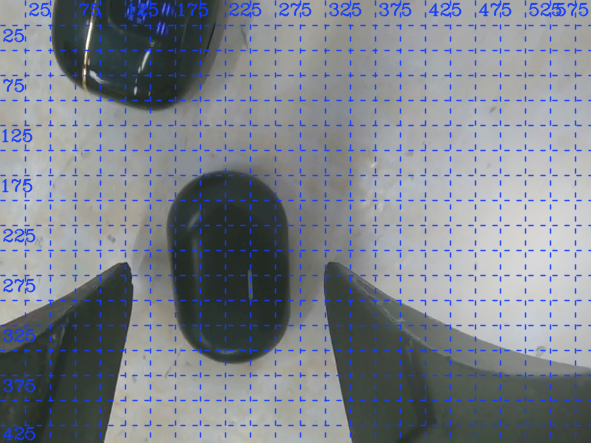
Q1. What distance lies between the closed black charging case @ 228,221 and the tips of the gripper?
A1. Approx. 2.9 centimeters.

